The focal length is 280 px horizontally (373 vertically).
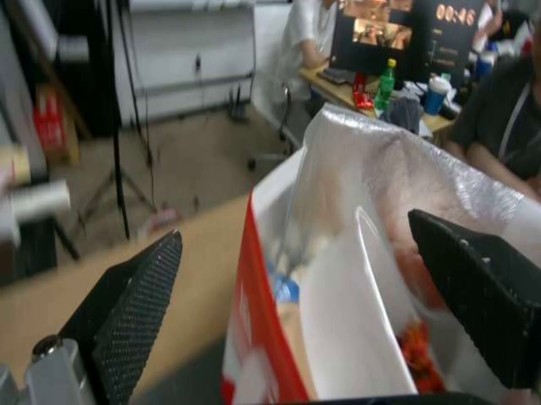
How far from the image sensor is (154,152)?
202.0 cm

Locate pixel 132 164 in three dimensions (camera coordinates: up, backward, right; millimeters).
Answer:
(204, -1926, -979)

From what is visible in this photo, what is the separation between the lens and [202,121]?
226.5 centimetres

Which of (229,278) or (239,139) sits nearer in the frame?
(229,278)

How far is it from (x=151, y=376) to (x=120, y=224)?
51.33 inches

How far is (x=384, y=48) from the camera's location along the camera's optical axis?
1220 mm

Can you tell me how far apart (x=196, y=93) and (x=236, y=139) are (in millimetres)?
691

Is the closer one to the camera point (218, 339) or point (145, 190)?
point (218, 339)

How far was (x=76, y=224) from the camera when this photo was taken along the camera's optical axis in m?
1.51

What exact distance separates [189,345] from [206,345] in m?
0.03

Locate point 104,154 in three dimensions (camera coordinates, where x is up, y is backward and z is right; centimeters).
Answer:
(24.8, -186.6, -114.5)

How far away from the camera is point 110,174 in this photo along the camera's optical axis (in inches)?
69.08

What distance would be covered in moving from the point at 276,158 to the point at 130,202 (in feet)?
3.39

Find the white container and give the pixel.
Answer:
[344, 314]

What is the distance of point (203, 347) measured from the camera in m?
0.47

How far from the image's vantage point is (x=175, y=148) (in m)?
2.08

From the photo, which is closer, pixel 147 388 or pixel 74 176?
pixel 147 388

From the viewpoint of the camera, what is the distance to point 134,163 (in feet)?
6.34
